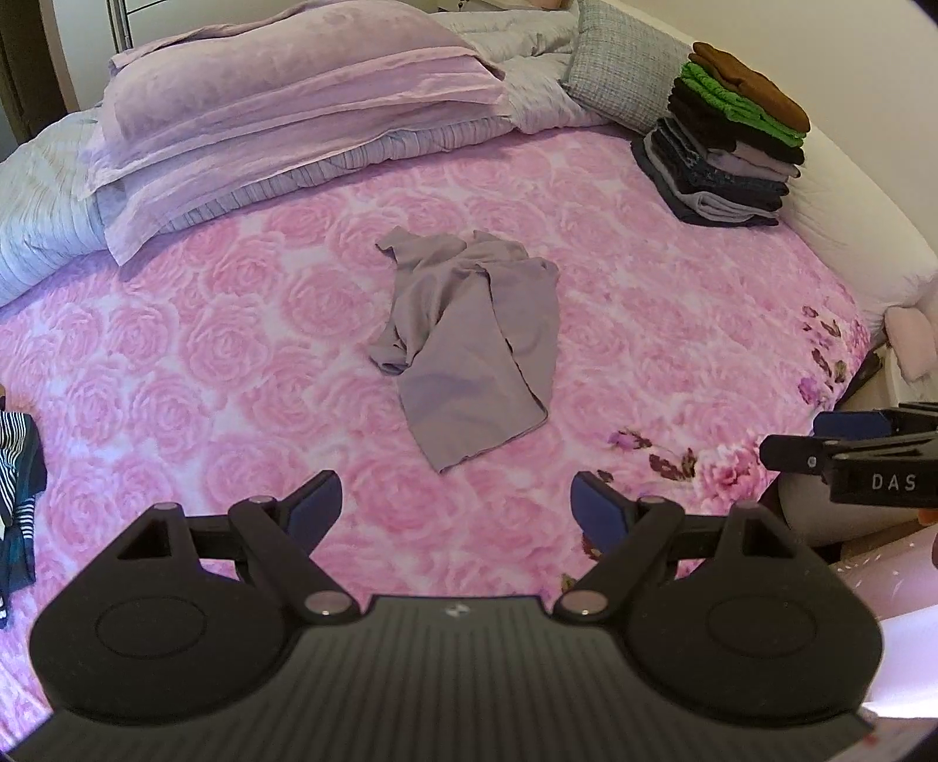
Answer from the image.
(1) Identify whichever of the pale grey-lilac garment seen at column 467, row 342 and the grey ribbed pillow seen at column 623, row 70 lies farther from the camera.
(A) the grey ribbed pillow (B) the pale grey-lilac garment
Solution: A
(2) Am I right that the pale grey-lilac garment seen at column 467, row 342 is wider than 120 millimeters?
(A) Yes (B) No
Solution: A
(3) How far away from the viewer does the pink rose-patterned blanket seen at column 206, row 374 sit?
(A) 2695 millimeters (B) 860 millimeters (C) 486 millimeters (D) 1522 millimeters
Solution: C
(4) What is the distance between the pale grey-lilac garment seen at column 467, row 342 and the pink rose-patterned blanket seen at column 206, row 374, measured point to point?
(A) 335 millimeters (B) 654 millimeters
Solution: A
